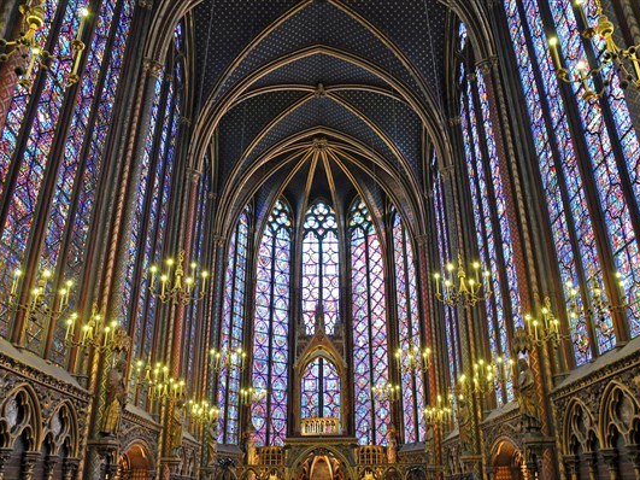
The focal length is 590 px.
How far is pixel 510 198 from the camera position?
15.5m

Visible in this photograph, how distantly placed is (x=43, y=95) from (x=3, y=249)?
3.51m

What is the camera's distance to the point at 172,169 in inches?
853

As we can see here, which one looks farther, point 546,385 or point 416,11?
point 416,11

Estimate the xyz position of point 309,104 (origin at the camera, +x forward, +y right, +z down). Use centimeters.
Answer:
(2888, -53, -662)

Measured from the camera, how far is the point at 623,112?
37.1 feet

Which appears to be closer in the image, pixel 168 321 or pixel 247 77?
pixel 168 321

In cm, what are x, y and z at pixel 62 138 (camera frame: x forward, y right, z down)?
(1285, -560, -221)

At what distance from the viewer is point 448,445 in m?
22.7

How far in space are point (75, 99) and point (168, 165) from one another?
25.5 ft

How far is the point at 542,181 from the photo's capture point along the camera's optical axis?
15069mm

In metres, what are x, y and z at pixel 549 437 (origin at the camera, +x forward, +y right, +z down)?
(13.09, 5.08, 4.37)

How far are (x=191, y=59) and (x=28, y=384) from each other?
1559 cm

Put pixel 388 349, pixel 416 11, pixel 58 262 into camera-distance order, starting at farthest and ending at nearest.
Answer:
pixel 388 349 → pixel 416 11 → pixel 58 262

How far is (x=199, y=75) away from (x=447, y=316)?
1398 cm

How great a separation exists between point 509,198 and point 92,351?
11.1m

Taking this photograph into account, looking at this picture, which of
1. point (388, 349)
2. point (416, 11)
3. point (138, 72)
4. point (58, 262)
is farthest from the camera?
point (388, 349)

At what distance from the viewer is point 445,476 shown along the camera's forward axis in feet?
74.3

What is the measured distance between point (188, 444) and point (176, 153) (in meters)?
10.7

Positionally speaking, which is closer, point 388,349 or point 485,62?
point 485,62

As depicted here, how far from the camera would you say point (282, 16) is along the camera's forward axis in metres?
23.1

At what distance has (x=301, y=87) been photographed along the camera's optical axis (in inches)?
1060

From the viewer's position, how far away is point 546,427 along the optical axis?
521 inches
